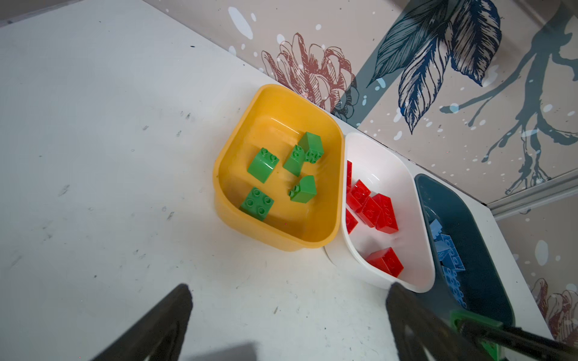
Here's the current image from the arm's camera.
Operator: With x increasing rightward, is the step dx from the white tub at (380, 169) to the image centre positive?
Robot: no
Operator: To centre the white tub at (380, 169) in view, should the wrist camera pan left or right?
Robot: right
